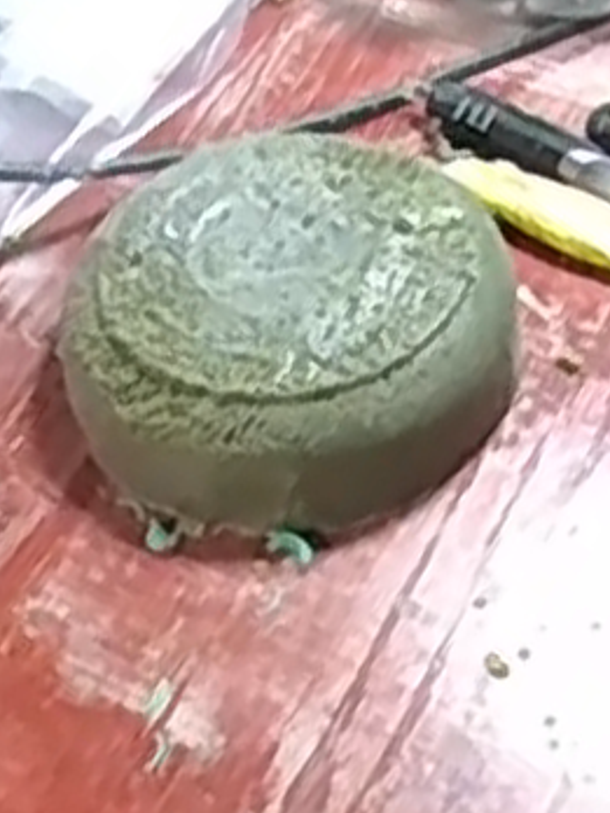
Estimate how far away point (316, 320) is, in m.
0.368
